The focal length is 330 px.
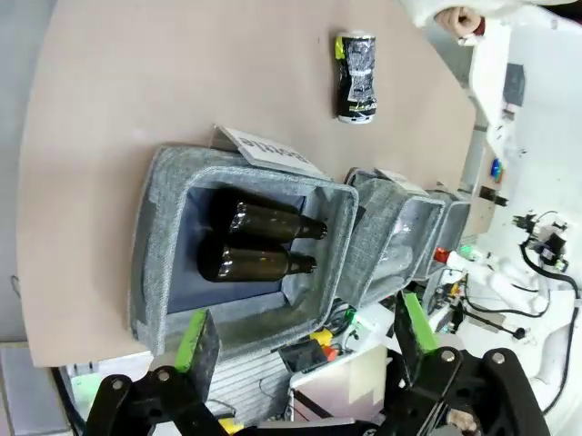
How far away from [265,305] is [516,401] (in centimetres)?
44.4

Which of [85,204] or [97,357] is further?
[97,357]

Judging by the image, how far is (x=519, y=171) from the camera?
3.094m

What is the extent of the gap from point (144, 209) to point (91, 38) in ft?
0.565

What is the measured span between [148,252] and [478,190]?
7.395 ft

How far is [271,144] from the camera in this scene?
1.270ft

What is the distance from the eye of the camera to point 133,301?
32.3cm

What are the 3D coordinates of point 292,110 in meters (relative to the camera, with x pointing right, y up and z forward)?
(0.001, 0.147, 0.413)

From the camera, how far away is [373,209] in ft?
1.686

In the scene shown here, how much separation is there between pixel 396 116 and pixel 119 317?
0.578 metres

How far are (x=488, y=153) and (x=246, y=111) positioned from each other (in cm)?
220.5

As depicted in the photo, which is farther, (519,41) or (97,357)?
(519,41)

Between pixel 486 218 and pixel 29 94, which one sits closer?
pixel 29 94

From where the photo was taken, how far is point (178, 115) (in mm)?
309

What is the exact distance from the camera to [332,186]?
39.5 cm

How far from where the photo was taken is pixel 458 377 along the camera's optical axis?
8.5cm

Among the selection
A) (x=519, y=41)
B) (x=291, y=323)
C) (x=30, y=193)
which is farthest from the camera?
(x=519, y=41)

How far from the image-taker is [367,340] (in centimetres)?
106.0

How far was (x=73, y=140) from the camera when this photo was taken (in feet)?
0.791

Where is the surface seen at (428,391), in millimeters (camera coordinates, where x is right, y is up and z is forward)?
(38, -46, 78)

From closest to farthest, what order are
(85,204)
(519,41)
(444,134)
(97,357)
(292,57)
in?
(85,204) → (97,357) → (292,57) → (444,134) → (519,41)

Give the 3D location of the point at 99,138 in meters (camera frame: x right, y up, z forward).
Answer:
(-0.174, 0.077, 0.259)

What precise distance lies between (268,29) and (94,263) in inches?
12.71
